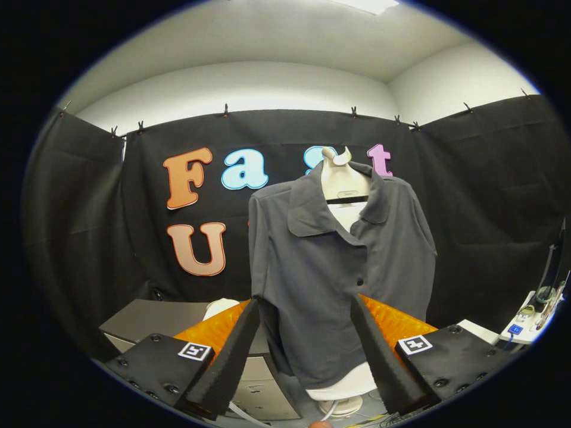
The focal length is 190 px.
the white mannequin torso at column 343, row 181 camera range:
428 millimeters.
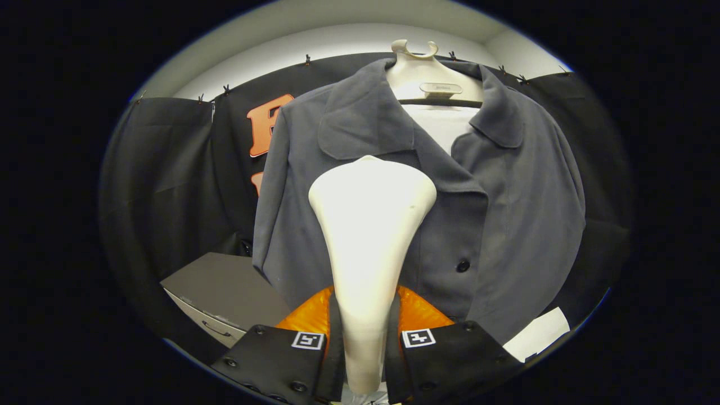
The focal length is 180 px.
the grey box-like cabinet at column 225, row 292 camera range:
313 millimeters.
